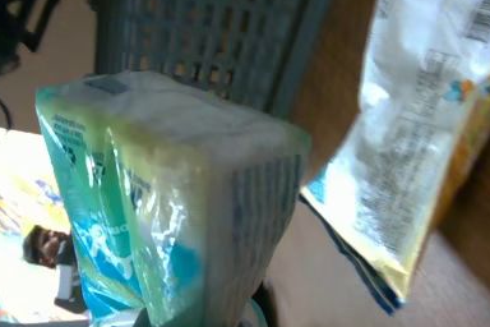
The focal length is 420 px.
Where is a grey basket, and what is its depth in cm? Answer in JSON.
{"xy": [209, 13], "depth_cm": 49.8}
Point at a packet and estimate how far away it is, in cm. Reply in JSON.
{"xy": [465, 12], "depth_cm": 24.1}
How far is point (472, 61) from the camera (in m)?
0.24
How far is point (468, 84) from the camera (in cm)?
24.4
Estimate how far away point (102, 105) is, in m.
0.08
